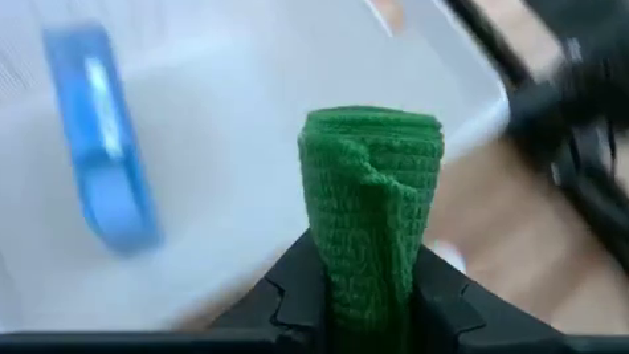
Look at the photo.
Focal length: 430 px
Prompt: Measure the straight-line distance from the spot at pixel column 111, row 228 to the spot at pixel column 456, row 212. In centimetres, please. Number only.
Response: 36.9

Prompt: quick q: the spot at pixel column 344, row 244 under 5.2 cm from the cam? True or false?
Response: false

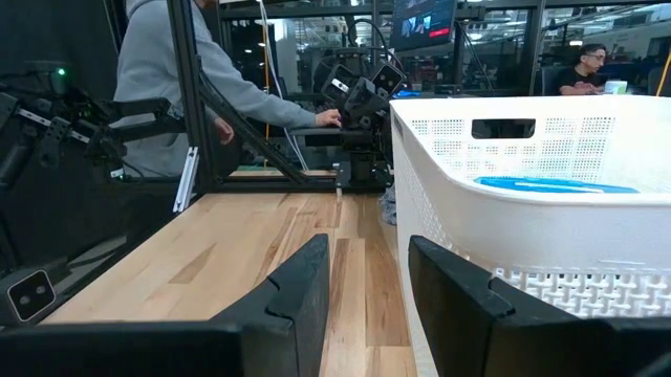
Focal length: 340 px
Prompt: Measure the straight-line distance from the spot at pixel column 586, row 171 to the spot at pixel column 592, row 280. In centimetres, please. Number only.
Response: 41.6

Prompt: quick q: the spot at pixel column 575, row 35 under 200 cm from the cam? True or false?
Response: false

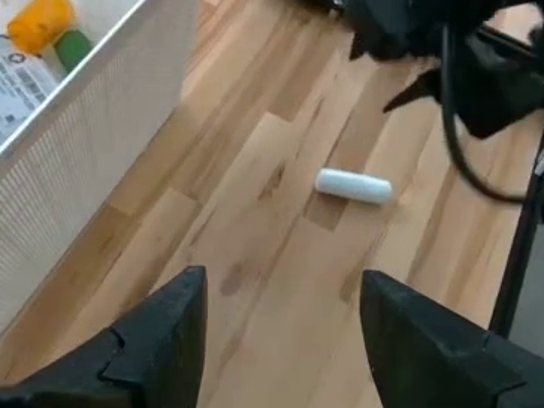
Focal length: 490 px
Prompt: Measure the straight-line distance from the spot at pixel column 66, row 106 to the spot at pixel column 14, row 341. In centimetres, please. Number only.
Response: 24.1

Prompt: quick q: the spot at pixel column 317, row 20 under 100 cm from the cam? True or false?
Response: true

